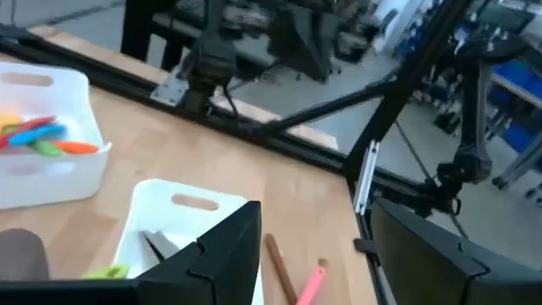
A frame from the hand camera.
Q1. depth of the surface at column 61, row 292
I need it in mm. No need to be exact.
A1. It's 36 millimeters away.

Q2. How far off is the surface at column 290, row 243 from whoever took this picture in mm? No need to be exact.
A2. Close to 480 millimeters.

Q3. which is deeper the surface at column 345, row 126 or the surface at column 48, row 75
A3. The surface at column 345, row 126 is further.

